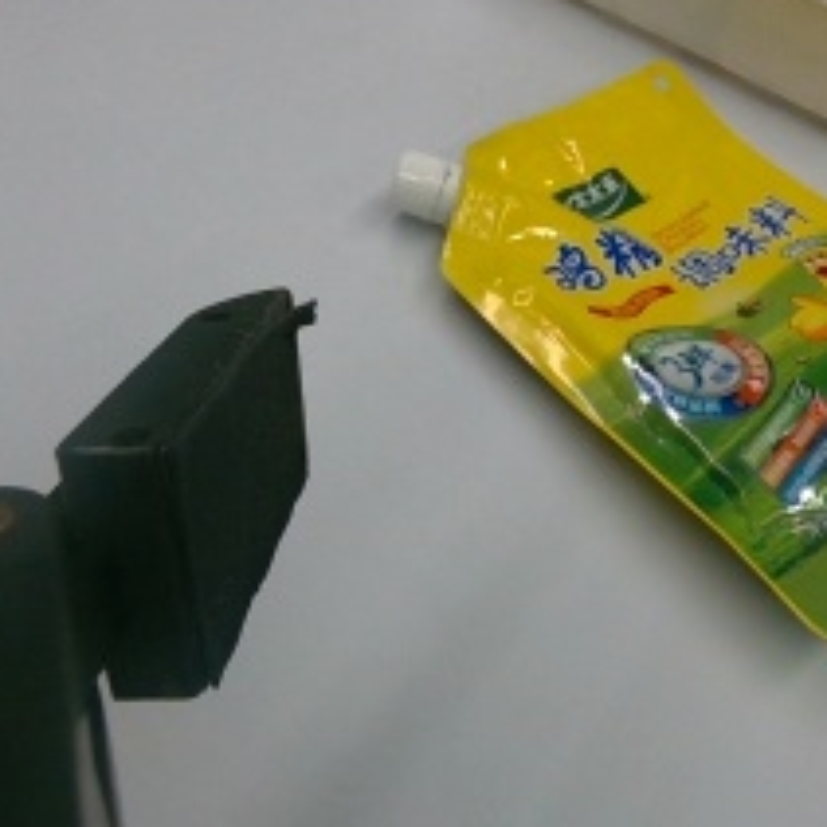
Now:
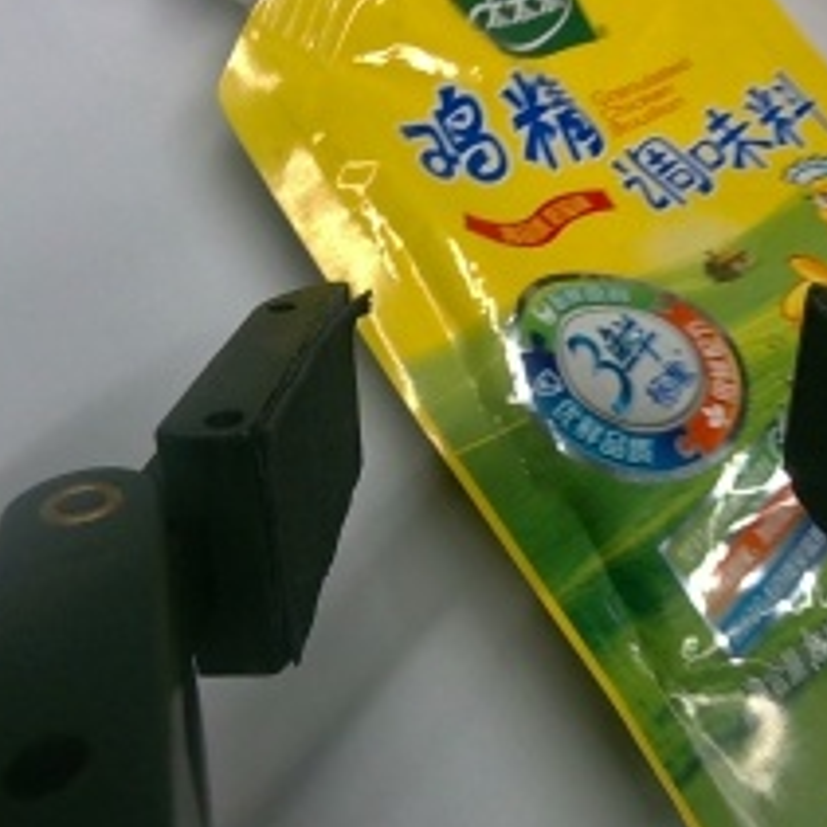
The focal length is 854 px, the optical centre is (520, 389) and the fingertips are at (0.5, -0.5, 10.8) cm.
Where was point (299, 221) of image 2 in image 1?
[498, 324]
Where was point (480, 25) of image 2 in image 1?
[573, 208]
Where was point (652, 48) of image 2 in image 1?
[682, 199]
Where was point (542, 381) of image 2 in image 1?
[649, 382]
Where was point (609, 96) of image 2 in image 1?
[660, 231]
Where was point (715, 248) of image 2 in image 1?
[741, 301]
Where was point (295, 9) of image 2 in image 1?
[472, 220]
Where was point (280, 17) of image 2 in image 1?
[464, 226]
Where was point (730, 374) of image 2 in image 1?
[761, 362]
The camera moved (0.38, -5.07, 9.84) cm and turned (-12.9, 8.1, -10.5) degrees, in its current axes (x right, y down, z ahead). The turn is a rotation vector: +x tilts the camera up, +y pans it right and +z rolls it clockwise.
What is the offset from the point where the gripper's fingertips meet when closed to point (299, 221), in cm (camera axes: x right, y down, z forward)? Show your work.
Same point in image 1: (498, 324)
Lens distortion: small
Without the rotation = (498, 324) rotated by (12.9, -8.1, 10.5) degrees = (404, 108)
Parallax in y = 108 − 221 = -113 px
Pixels from centre = 108 − 389 = -281 px
Depth = (focal length × move down − pixels from centre × move ahead) ÷ parallax = (854 × (-5.07) − (-281) × 9.84) ÷ (-113) = (-4329.78 − (-2765.04)) ÷ (-113) = -1564.74 ÷ (-113) = 13.8 cm
Right of the camera = (x − centre x) × depth ÷ focal length = (299 − 520) × 13.8 ÷ 854 = -3.6 cm
Down from the camera = (y − centre y) × depth ÷ focal length = (221 − 389) × 13.8 ÷ 854 = -2.7 cm
Offset = (right, down, depth) − fingertips = (-3.6, -2.7, 13.8) − (0.5, -0.5, 10.8) = (-4.1, -2.2, 3.0) cm
Would closing now pinch that exact spot? no
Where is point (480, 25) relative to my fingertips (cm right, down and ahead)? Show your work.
Same point in image 1: (573, 208)
Lens distortion: small
Without the rotation = (573, 208) rotated by (12.9, -8.1, 10.5) degrees = (505, -3)
Parallax in y = -3 − 25 = -28 px
Pixels from centre = -3 − 389 = -392 px
Depth = (focal length × move down − pixels from centre × move ahead) ÷ parallax = (854 × (-5.07) − (-392) × 9.84) ÷ (-28) = (-4329.78 − (-3857.28)) ÷ (-28) = -472.5 ÷ (-28) = 16.9 cm
Right of the camera = (x − centre x) × depth ÷ focal length = (480 − 520) × 16.9 ÷ 854 = -0.8 cm
Down from the camera = (y − centre y) × depth ÷ focal length = (25 − 389) × 16.9 ÷ 854 = -7.2 cm
Offset = (right, down, depth) − fingertips = (-0.8, -7.2, 16.9) − (0.5, -0.5, 10.8) = (-1.3, -6.7, 6.1) cm
Would closing now pinch that exact spot? no
